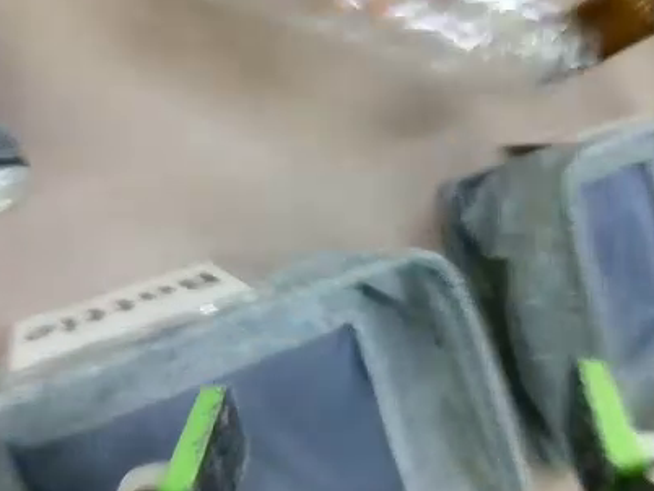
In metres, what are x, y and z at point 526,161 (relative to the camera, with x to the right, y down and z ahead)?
(0.128, -0.053, 0.361)

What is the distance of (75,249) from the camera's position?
303mm

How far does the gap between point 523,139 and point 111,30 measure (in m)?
0.325

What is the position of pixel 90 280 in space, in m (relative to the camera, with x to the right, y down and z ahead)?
(-0.128, 0.019, 0.303)

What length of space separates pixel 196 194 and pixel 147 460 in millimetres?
154

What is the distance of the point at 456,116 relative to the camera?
1.427ft

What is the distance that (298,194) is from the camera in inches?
14.41

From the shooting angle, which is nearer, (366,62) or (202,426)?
(202,426)

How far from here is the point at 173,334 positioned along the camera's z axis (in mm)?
237

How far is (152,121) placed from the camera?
0.334 meters

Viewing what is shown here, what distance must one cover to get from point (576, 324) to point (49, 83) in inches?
13.28

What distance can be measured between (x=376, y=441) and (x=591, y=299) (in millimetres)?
154

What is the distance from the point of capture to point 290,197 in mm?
363

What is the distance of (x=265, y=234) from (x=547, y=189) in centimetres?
16.8

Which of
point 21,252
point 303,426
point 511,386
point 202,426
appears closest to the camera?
point 202,426

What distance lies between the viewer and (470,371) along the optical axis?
1.052 feet

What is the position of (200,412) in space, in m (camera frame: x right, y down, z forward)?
(-0.028, 0.037, 0.127)

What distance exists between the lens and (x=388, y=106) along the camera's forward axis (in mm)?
409

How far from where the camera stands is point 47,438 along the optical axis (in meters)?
0.271

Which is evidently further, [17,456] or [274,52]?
[274,52]

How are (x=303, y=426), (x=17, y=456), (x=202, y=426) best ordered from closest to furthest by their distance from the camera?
(x=202, y=426) < (x=17, y=456) < (x=303, y=426)

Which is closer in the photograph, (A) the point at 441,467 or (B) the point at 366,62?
(A) the point at 441,467

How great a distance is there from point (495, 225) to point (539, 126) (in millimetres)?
164
